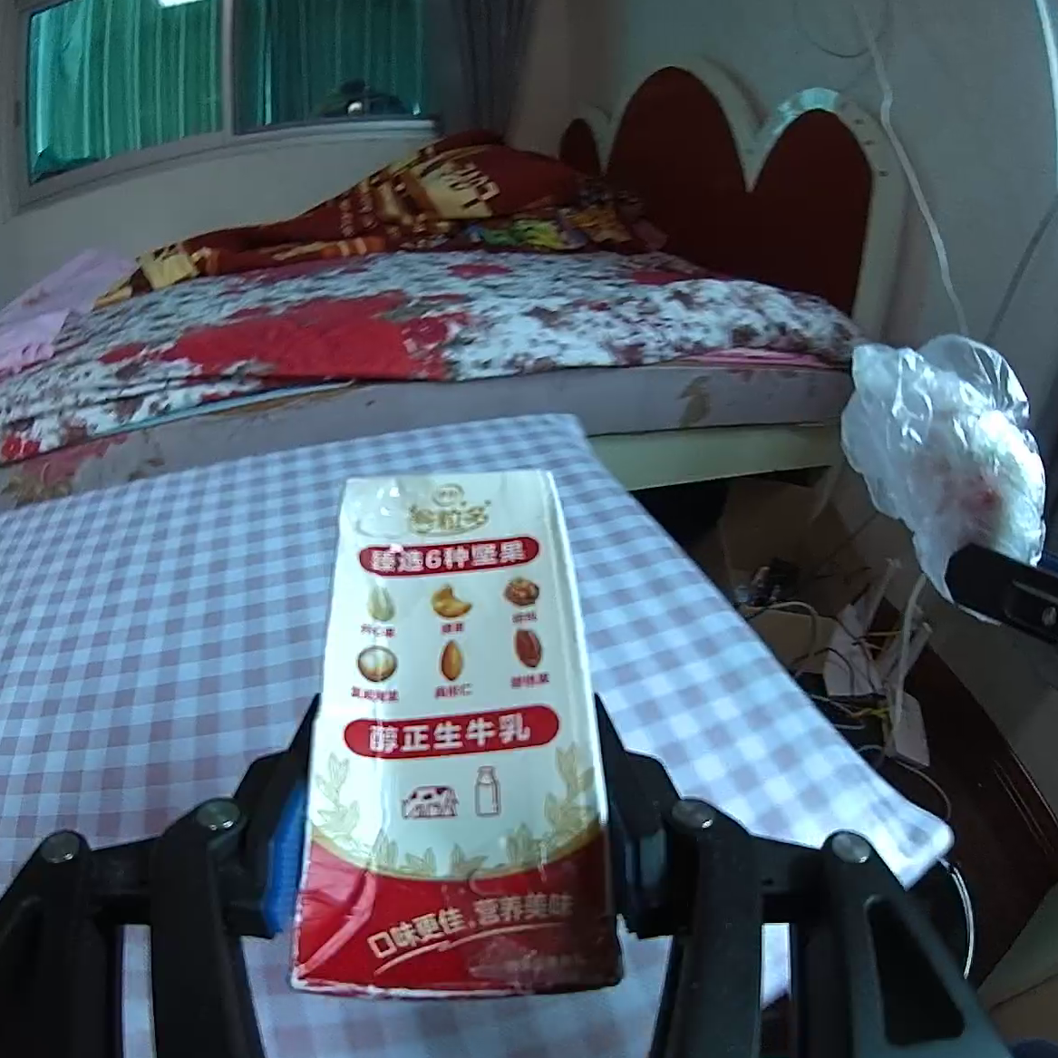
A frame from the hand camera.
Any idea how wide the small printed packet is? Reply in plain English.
Width-wise, the small printed packet comes in at 4.9 centimeters.
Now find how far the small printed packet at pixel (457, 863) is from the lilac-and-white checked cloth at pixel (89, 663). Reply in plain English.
The actual distance between the lilac-and-white checked cloth at pixel (89, 663) and the small printed packet at pixel (457, 863) is close to 33.3 centimeters.
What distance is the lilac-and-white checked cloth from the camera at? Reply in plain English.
From the look of it, the lilac-and-white checked cloth is 30.8 centimeters from the camera.
